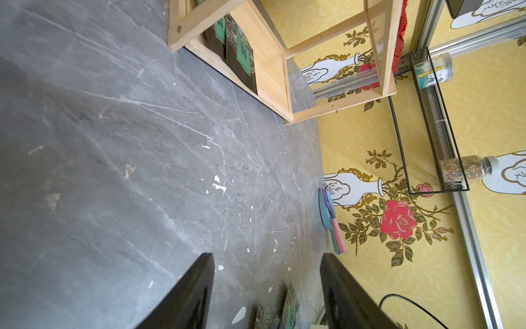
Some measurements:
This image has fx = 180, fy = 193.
The hand-frame displacement from the fingertips to the green label seen at (x=243, y=54) is 3.0 cm to the left, 9.6 cm up and 24.8 cm forward.
